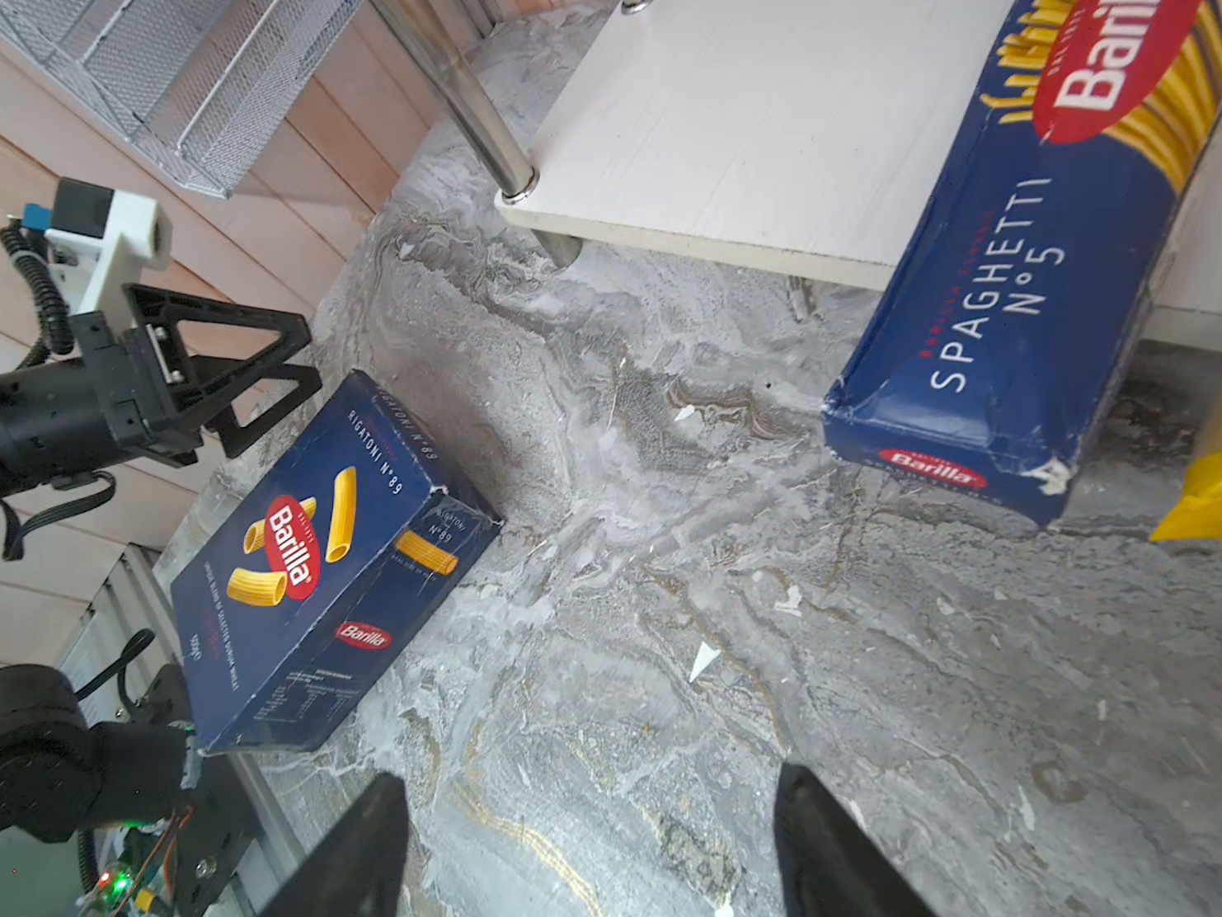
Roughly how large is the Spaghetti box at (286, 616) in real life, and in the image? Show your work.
Physical span ≈ 20.7 cm
Opposite edges: (195, 723), (435, 444)
Apparent span = sqrt((435 - 195)^2 + (723 - 444)^2) = 368 px
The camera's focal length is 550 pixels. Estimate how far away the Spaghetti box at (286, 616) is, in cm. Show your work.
Distance from the camera = focal length * physical span / apparent span = 550 * 20.7 / 368 = 30.9 cm
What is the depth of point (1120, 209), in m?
0.15
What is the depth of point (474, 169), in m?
0.56
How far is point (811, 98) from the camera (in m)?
0.28
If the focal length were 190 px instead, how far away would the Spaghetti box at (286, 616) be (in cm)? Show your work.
Distance from the camera = focal length * physical span / apparent span = 190 * 20.7 / 368 = 10.7 cm
